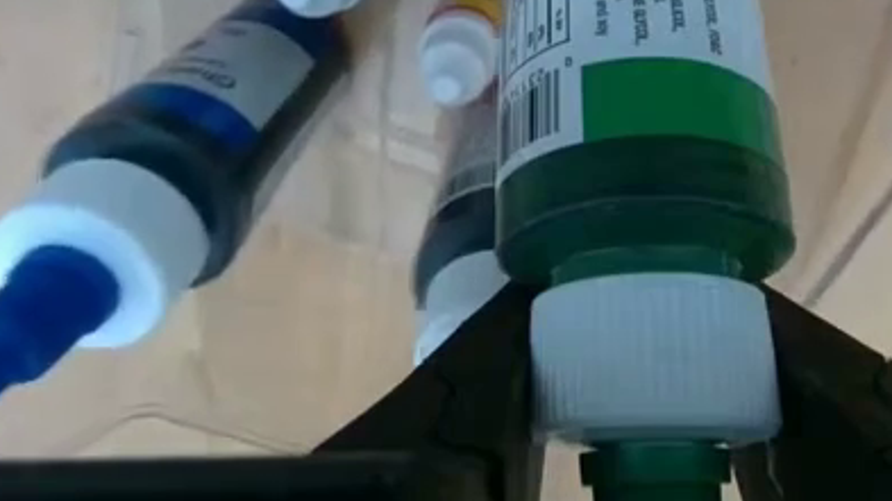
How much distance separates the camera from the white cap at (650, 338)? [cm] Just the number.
7.3
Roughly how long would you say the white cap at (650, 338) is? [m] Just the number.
0.025
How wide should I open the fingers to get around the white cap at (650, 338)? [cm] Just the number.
1.6
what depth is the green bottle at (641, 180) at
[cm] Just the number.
7.6
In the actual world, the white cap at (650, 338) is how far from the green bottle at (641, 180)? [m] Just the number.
0.016
